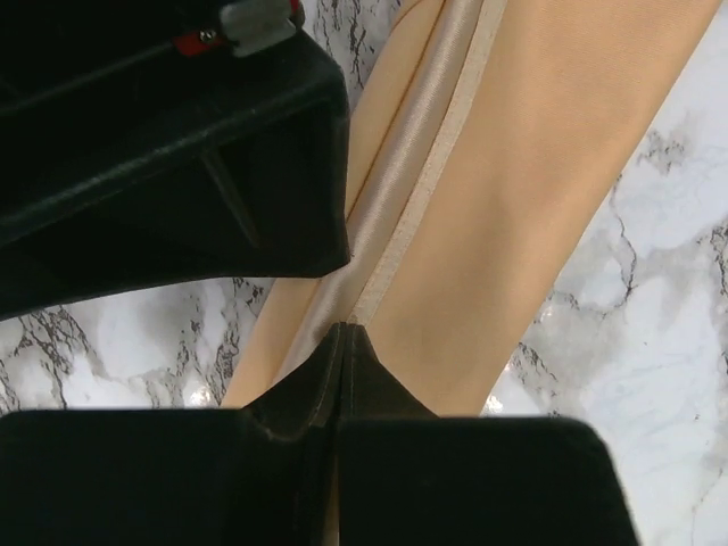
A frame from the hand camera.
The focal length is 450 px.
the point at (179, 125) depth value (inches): 2.4
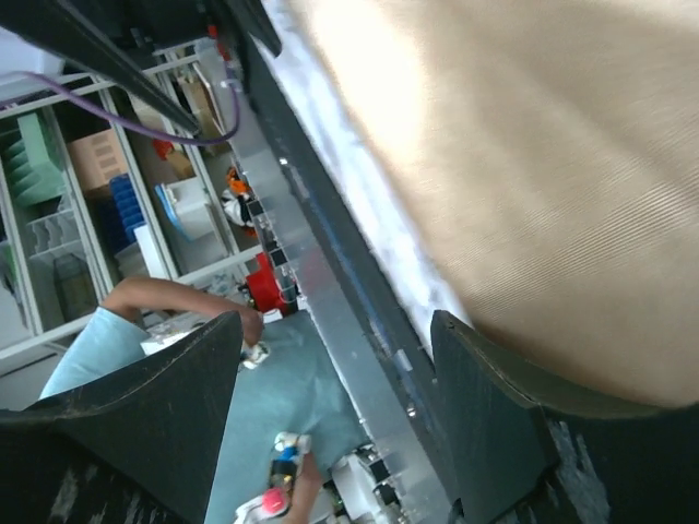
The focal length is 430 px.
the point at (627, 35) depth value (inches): 2.7
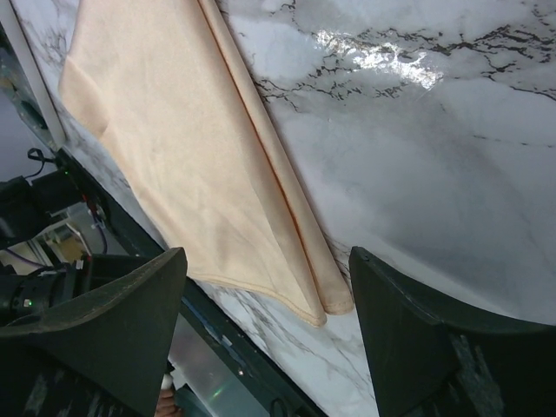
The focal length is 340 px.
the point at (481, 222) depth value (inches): 4.7
